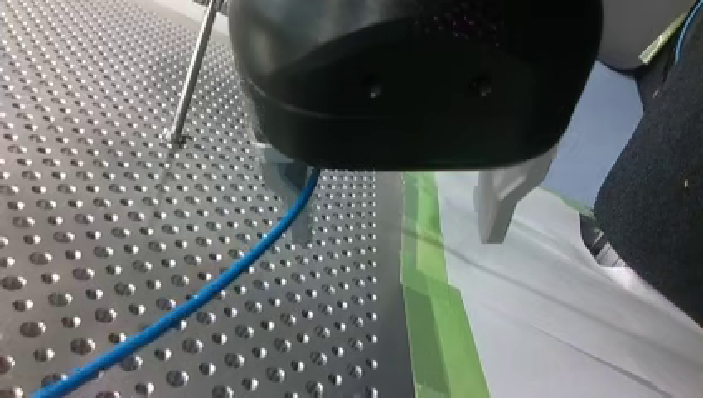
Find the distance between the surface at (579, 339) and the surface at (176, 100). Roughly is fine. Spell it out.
four hundred four millimetres

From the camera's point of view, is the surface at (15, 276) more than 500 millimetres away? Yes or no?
no

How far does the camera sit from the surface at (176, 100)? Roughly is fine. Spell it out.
four hundred fifty-seven millimetres

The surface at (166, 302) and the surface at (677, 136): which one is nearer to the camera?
the surface at (166, 302)

